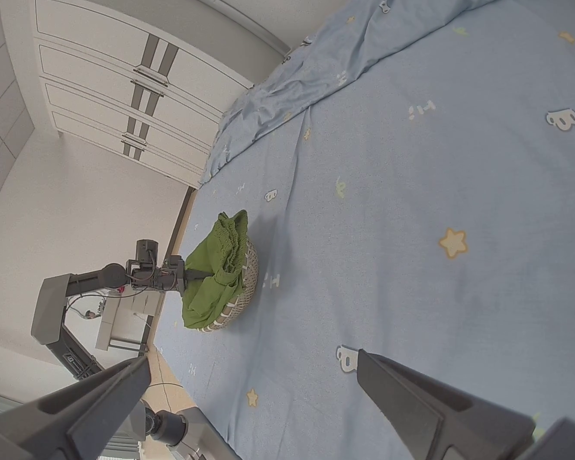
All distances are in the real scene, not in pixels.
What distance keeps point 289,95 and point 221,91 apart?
81.1 cm

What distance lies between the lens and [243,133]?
87.5 cm

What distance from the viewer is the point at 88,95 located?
1.16 metres

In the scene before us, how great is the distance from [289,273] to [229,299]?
12.9cm

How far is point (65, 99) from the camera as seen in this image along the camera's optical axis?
1.14m

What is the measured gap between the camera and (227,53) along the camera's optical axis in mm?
1087

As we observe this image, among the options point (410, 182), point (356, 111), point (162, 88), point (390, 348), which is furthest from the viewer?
point (162, 88)

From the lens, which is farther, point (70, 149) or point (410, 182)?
point (70, 149)

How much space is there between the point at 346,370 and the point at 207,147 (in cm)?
189.9

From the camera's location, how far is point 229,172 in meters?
0.98

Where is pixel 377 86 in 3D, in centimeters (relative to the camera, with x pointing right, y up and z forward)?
(20.8, 31.7, 45.0)

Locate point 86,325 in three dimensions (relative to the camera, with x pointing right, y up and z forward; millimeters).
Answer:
(-2745, -1291, 2154)

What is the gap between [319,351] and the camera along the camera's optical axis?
12.51 inches

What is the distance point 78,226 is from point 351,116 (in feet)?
11.56

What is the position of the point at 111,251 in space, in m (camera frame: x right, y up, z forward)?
(-2.484, -0.260, 2.565)

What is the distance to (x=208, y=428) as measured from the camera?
0.38 m

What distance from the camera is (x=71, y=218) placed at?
7.330 feet

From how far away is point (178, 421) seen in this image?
373mm

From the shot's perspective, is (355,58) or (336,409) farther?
(355,58)

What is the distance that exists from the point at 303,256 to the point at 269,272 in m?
0.10

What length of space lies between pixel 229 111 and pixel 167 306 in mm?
1130

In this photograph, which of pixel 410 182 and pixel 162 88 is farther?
pixel 162 88

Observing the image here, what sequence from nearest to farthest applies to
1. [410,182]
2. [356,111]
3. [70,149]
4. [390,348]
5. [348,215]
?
[390,348] → [410,182] → [348,215] → [356,111] → [70,149]
